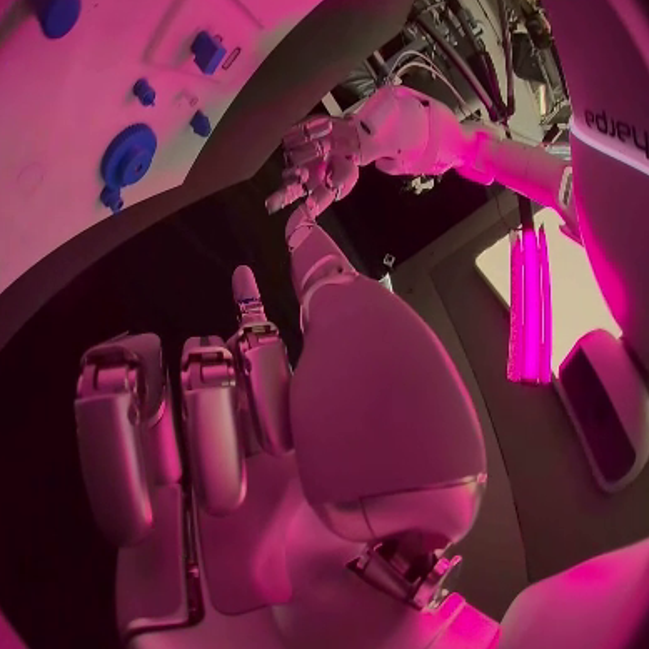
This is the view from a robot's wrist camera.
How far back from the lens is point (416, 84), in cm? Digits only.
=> 98.9
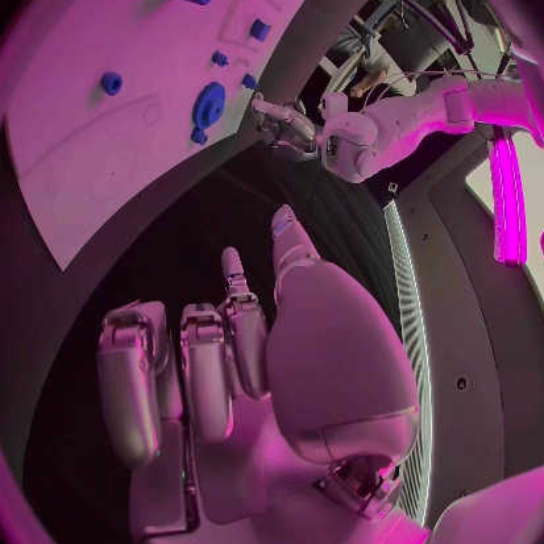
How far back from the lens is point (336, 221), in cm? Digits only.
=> 128.5
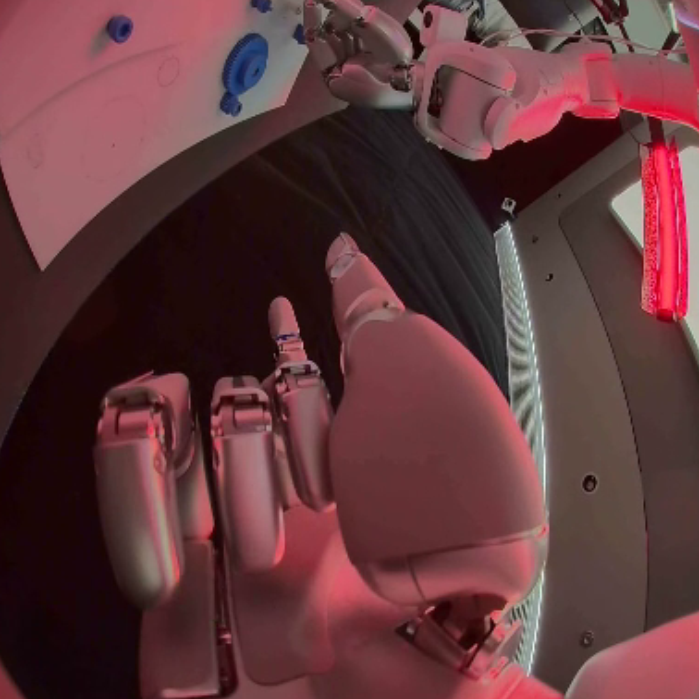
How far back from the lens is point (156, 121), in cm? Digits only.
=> 14.7
